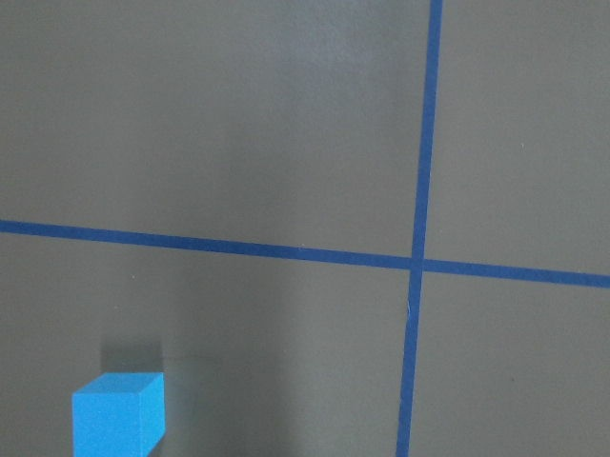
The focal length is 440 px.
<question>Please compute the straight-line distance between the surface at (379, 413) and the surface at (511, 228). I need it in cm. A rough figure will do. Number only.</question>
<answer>19</answer>
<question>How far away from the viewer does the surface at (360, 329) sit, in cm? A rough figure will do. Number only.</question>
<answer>36</answer>
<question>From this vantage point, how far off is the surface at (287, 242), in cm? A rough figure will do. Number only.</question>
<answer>36</answer>
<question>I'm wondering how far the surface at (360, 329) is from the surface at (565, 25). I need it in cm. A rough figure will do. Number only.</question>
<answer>31</answer>
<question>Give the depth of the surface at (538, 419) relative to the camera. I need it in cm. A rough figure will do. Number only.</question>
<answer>36</answer>
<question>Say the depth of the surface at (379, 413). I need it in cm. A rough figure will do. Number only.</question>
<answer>36</answer>
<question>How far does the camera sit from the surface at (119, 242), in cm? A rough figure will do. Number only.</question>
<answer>37</answer>
